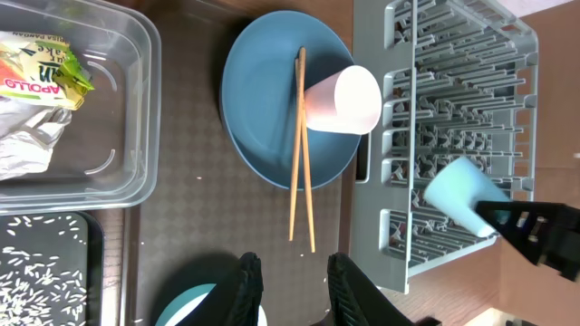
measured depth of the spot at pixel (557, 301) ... 29 inches
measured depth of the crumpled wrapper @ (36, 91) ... 8 inches
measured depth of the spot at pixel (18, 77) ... 8 inches
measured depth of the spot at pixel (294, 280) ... 16 inches
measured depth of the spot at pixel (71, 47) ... 10 inches
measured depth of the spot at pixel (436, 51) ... 20 inches
